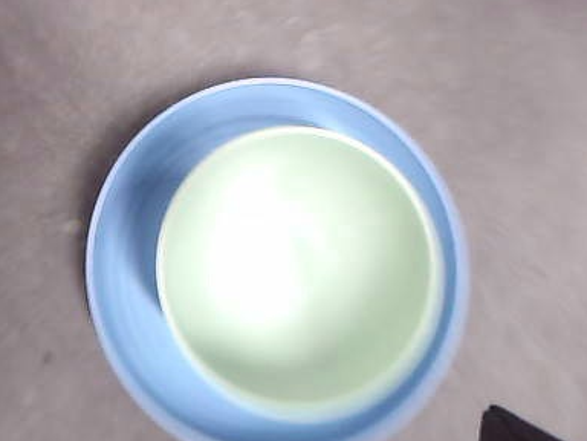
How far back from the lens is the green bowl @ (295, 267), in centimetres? 37.6
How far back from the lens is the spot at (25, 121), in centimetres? 35.6
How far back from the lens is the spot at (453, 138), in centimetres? 42.7
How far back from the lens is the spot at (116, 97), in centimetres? 37.3
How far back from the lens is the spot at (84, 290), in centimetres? 35.0
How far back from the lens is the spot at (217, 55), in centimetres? 39.3
